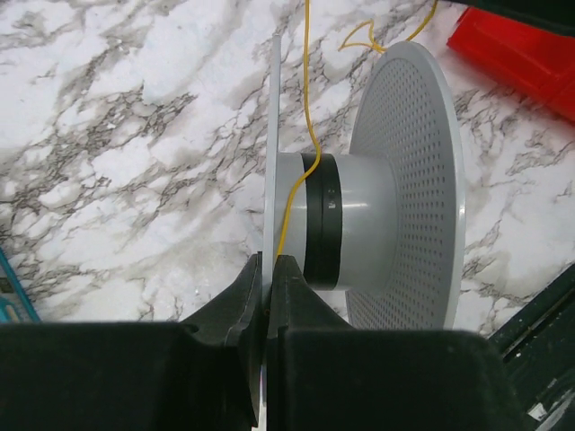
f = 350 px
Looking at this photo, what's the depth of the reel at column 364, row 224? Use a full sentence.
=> In camera coordinates, the reel at column 364, row 224 has a depth of 0.175 metres.
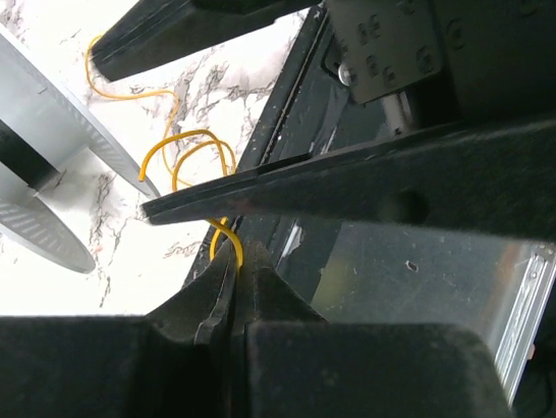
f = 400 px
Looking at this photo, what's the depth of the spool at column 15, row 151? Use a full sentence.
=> In camera coordinates, the spool at column 15, row 151 has a depth of 0.217 metres.
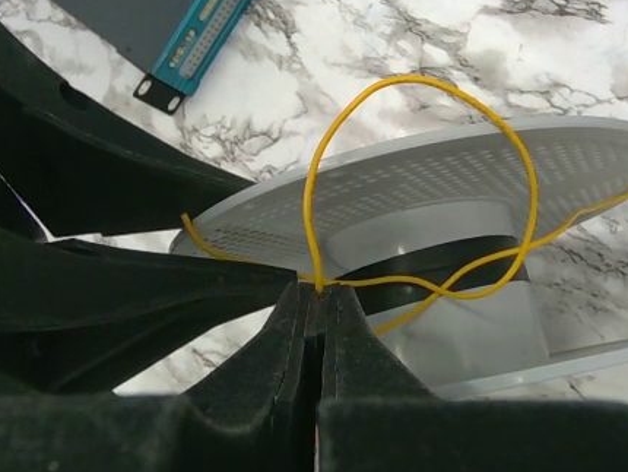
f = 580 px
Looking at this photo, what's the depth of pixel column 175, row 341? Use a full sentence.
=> In camera coordinates, pixel column 175, row 341 has a depth of 0.189 metres.
